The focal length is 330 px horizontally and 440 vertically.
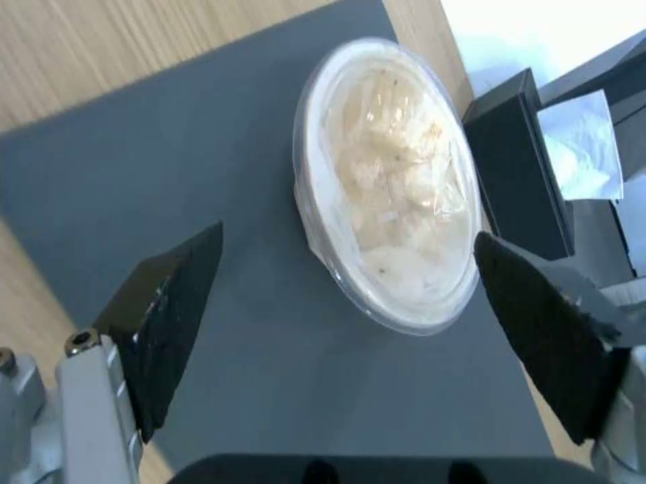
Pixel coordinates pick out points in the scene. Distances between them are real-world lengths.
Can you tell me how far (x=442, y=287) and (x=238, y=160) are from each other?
0.15 m

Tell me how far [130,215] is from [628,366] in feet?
0.61

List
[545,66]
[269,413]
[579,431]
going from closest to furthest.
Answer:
1. [579,431]
2. [269,413]
3. [545,66]

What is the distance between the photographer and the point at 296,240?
22.8 cm

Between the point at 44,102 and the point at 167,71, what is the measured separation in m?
0.06

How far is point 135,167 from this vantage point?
0.16 metres

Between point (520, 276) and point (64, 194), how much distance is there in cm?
18.2

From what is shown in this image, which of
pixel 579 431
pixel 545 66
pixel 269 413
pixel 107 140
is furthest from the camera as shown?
pixel 545 66

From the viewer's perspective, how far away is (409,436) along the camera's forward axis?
0.27m

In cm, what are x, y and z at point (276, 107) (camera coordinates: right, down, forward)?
(-3.4, -7.5, 23.8)

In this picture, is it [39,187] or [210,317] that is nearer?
[39,187]

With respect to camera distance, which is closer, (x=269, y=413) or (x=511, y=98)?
(x=269, y=413)

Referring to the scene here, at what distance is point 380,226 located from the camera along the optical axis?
26.5 centimetres

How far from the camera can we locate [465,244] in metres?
0.27

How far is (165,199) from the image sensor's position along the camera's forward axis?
0.17 m

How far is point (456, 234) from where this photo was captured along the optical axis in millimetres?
274

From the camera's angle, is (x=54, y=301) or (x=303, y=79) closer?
(x=54, y=301)

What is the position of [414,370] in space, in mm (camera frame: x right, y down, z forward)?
(82, 86, 294)

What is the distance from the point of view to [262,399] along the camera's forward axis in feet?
0.62

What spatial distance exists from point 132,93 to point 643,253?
296.2 centimetres

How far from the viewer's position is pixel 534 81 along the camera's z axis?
53.8 cm

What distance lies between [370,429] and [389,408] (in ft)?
0.09

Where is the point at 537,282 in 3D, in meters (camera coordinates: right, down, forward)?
(0.063, 0.008, 0.094)
